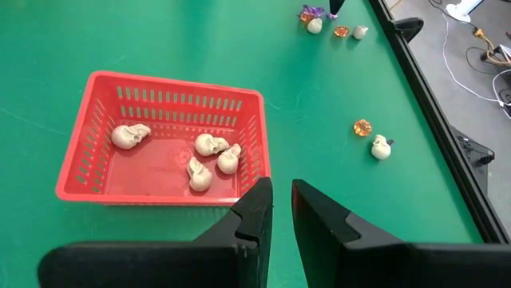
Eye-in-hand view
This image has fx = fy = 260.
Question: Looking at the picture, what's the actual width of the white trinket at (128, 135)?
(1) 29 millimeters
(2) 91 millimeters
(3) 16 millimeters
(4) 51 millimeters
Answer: 1

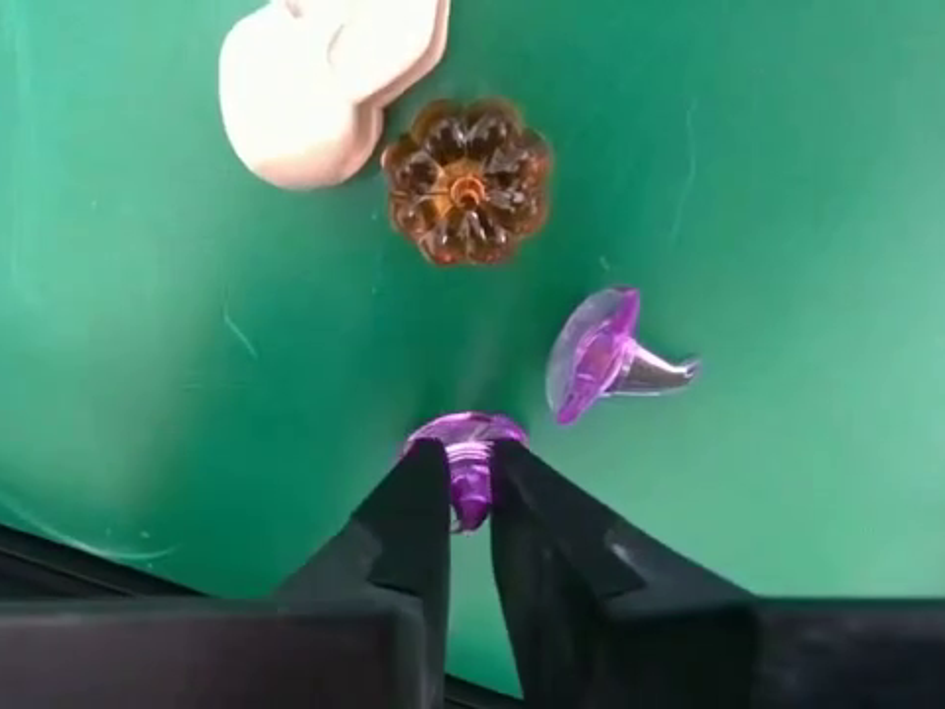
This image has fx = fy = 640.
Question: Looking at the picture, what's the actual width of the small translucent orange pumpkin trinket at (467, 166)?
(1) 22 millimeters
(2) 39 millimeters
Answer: 1

